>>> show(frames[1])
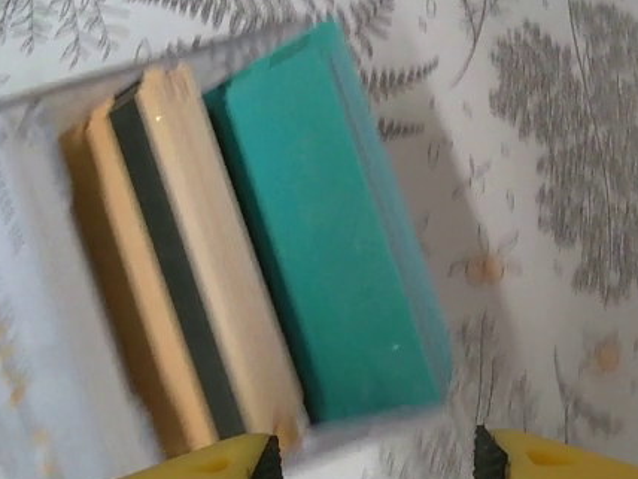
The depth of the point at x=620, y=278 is nine inches.
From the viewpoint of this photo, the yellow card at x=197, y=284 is five inches away.
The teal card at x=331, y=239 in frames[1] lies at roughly five inches from the camera.
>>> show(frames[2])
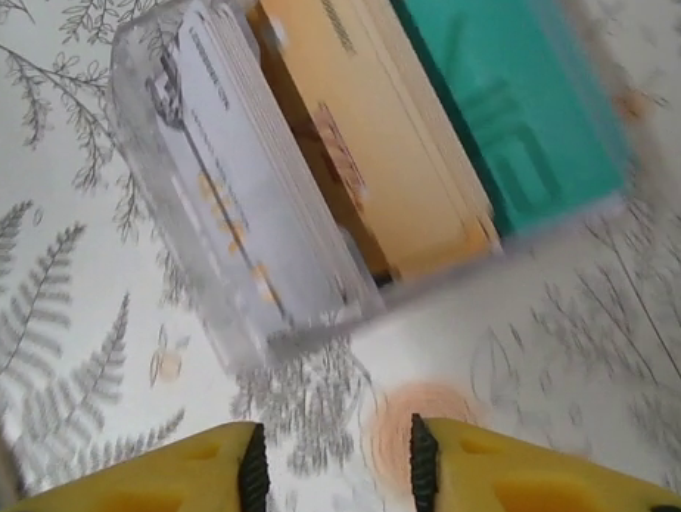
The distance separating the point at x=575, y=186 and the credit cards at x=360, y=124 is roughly two inches.
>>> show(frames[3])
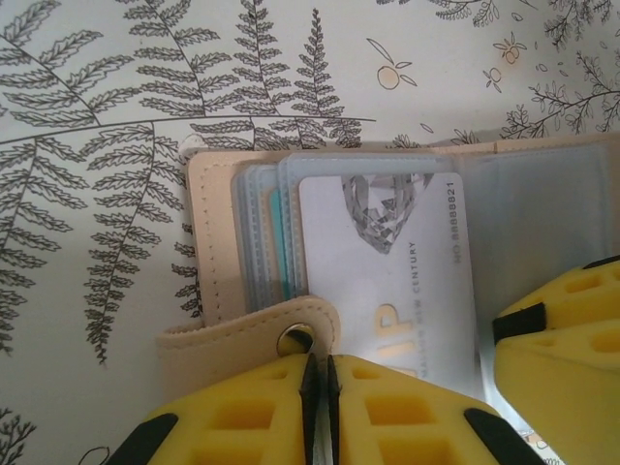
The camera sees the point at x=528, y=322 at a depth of four inches.
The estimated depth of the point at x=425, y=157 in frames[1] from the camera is eight inches.
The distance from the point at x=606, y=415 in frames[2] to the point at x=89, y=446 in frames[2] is seven inches.
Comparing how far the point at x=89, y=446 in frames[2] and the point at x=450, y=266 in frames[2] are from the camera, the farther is the point at x=89, y=446 in frames[2].
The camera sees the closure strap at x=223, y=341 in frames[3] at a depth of three inches.
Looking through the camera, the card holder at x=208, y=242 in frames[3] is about four inches away.
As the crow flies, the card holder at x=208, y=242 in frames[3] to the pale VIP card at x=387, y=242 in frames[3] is two inches.
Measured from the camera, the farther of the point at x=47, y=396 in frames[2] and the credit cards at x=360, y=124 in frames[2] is the point at x=47, y=396 in frames[2].
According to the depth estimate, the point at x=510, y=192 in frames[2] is six inches from the camera.
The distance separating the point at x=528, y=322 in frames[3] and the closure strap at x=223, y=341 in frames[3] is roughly three inches.
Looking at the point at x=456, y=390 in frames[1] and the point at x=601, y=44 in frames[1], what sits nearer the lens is the point at x=456, y=390 in frames[1].
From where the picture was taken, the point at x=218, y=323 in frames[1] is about five inches away.
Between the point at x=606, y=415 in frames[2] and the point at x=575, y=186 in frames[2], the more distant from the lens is the point at x=606, y=415 in frames[2].
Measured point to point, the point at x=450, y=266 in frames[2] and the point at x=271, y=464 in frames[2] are four inches apart.
